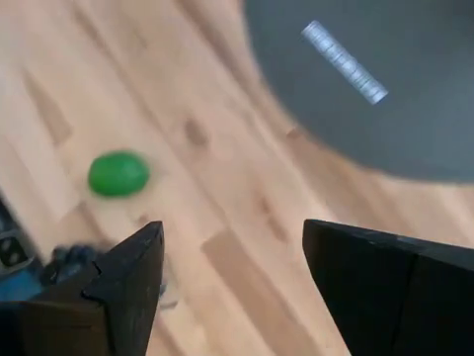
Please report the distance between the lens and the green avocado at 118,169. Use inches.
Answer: Its depth is about 12.5 inches.
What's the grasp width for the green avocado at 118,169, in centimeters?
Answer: Approximately 6.1 centimeters.
